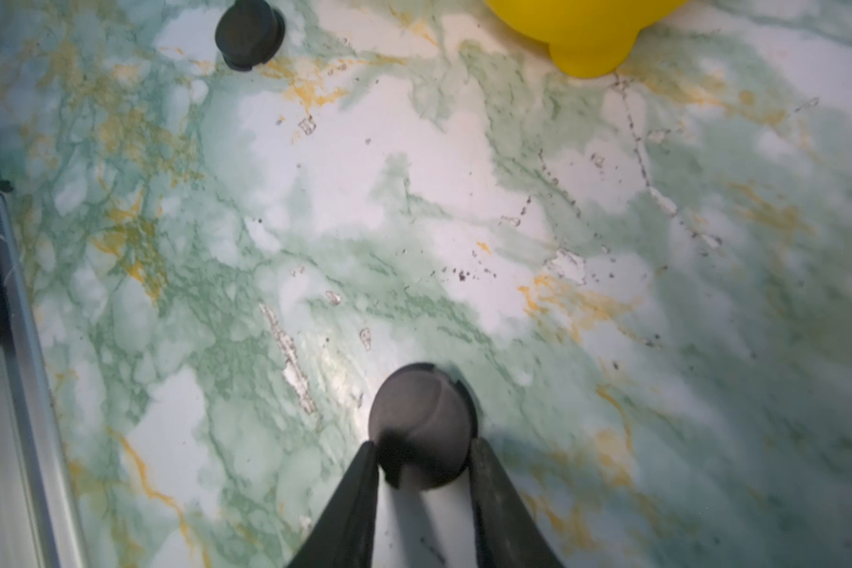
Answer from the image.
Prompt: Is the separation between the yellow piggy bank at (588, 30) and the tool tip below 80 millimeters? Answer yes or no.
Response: no

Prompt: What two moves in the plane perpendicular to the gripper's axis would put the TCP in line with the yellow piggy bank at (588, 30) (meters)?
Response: right by 0.052 meters, then up by 0.108 meters

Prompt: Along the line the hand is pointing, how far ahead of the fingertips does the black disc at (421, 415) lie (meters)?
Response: approx. 0.005 meters

